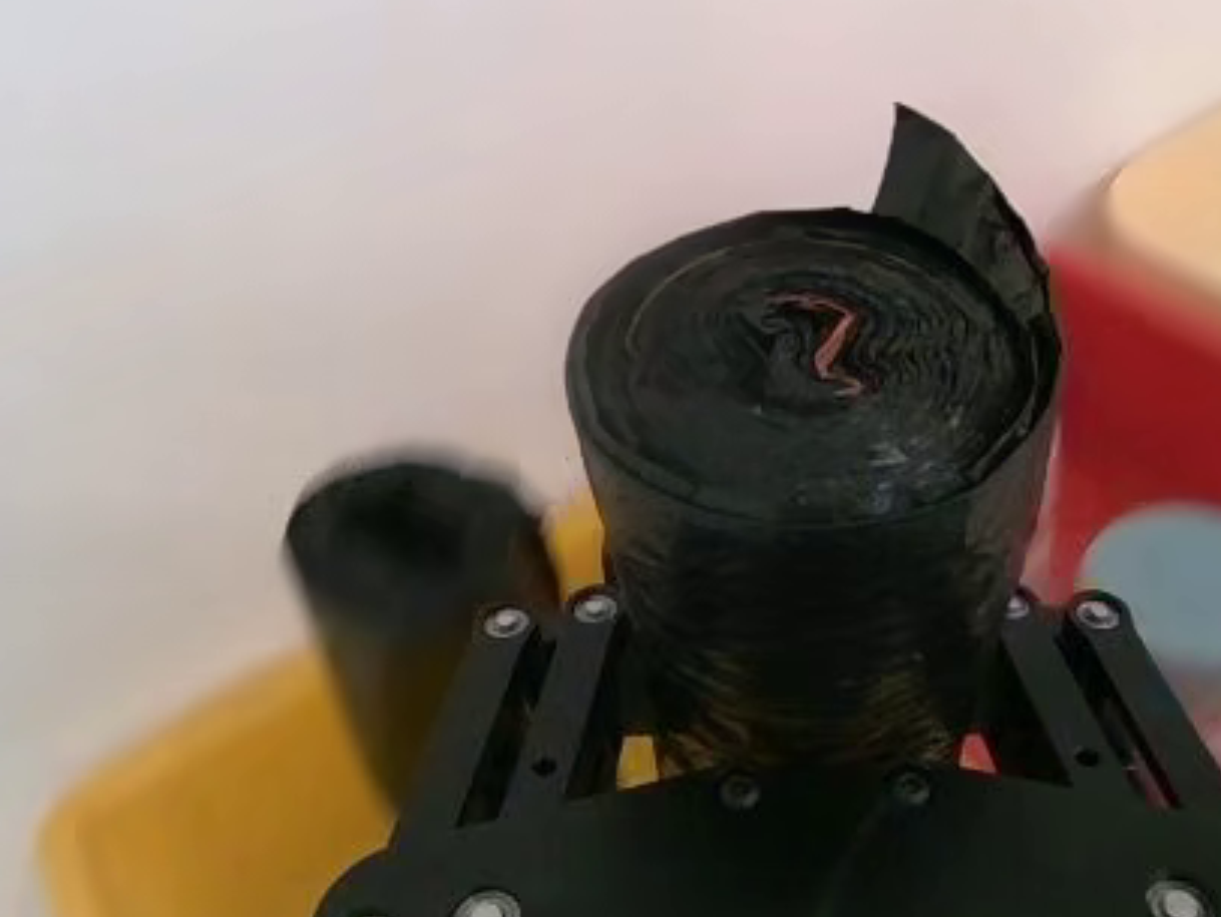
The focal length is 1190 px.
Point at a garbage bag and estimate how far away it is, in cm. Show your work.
Location: (810, 440)
Endpoints: (600, 503), (1055, 400)
Size in pixels = sqrt((1055 - 600)**2 + (503 - 400)**2) = 467 px
Real size ~ 4.7 cm
Distance from the camera = focal length * real size / size in pixels = 1190 * 4.7 / 467 = 12.0 cm
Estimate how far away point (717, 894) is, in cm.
10.9
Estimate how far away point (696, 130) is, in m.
0.333
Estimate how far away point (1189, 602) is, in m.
0.280
